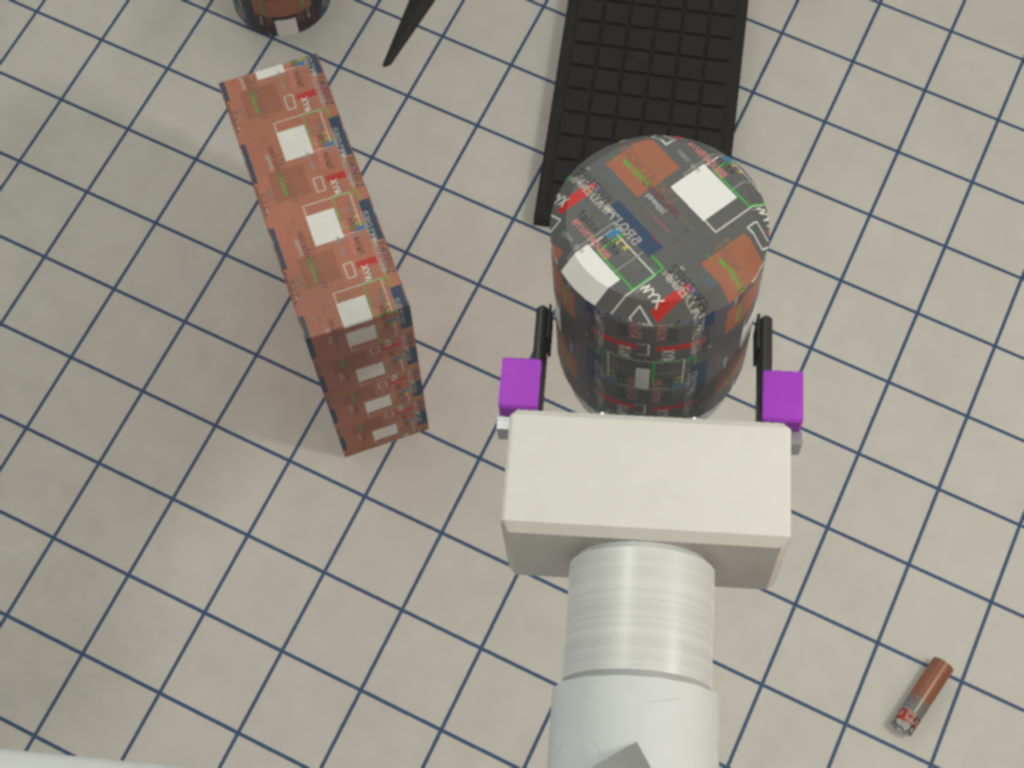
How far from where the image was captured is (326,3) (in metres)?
1.061

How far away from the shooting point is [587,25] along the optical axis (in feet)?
3.444

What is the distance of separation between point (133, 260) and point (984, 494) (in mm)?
590

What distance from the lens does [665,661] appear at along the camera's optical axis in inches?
19.59

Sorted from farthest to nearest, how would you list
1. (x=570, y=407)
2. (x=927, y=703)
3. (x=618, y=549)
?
1. (x=570, y=407)
2. (x=927, y=703)
3. (x=618, y=549)

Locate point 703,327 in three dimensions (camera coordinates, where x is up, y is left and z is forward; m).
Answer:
(0.020, -0.069, 0.528)

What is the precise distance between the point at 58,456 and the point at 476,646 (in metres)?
0.300

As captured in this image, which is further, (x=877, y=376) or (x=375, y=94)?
(x=375, y=94)

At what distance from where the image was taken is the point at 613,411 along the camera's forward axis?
598 millimetres

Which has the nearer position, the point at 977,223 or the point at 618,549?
the point at 618,549

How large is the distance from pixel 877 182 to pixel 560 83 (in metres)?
0.234

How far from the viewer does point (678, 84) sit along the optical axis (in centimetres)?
103.3

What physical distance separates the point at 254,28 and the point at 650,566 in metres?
0.677

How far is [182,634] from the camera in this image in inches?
35.97

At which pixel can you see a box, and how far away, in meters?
(330,252), 0.780 meters

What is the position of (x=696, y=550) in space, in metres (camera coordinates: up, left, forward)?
(-0.059, -0.066, 0.522)

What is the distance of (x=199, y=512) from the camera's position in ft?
3.088

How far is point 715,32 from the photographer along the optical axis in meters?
1.048
